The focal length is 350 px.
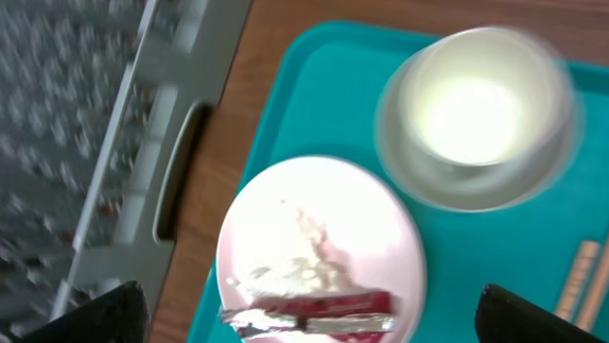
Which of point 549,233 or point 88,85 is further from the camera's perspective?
point 88,85

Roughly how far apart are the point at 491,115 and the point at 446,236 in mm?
118

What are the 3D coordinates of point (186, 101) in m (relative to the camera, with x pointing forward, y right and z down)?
(0.336, -0.115, -0.068)

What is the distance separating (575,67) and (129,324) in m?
0.293

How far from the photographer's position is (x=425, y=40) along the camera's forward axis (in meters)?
0.275

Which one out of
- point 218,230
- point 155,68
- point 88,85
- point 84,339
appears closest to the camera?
point 84,339

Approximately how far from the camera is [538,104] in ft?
0.572

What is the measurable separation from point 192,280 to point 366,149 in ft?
0.754

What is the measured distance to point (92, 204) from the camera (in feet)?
0.941

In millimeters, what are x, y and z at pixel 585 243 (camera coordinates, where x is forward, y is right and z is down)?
(230, 192, 49)

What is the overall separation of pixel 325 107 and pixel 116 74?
0.271 m

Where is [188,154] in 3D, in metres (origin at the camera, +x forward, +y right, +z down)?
(0.379, -0.127, -0.019)

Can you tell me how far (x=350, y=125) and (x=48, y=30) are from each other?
1.525ft

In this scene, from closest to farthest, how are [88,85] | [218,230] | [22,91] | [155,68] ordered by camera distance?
[155,68]
[218,230]
[88,85]
[22,91]

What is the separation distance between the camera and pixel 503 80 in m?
0.182

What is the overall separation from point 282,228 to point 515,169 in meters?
0.194

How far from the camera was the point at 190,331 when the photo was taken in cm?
34.2

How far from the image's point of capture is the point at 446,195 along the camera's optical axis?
0.783 feet

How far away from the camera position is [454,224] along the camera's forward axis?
0.267 meters

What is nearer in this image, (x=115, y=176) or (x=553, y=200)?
(x=553, y=200)

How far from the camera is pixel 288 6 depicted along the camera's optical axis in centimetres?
35.2

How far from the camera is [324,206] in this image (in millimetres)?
303

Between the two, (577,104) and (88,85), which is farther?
(88,85)
